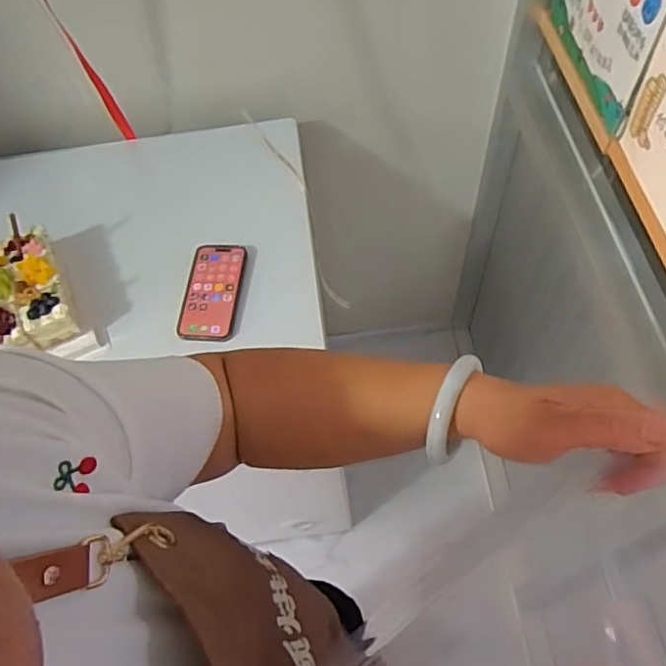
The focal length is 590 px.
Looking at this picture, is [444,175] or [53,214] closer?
[53,214]

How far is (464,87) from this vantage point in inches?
41.85

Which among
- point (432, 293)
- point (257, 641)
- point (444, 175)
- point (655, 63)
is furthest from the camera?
point (432, 293)

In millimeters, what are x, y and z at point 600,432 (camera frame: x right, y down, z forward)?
(141, 52, 309)

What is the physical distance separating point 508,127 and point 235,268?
1.971ft

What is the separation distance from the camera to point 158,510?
1.187 feet

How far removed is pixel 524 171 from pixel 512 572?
83.5 centimetres

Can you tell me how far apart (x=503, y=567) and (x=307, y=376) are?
104.7 cm

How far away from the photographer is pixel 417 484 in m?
1.408

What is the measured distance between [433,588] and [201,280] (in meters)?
0.902

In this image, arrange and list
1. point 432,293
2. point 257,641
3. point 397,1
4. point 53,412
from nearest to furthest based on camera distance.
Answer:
point 53,412
point 257,641
point 397,1
point 432,293

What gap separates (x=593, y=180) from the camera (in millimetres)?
922

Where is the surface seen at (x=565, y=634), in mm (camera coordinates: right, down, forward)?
(466, 604, 1175)

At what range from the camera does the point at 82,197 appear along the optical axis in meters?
0.979

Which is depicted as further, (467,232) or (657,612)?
(467,232)

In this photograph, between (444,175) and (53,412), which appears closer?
(53,412)

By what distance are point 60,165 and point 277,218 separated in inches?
17.40

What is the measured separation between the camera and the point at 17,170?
40.25 inches

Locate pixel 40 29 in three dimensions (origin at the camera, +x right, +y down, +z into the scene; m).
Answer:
(-0.427, -0.443, 0.854)

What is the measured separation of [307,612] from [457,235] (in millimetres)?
1031

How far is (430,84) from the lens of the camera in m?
1.063

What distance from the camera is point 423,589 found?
1.319 meters

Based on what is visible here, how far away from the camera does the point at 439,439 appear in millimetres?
395
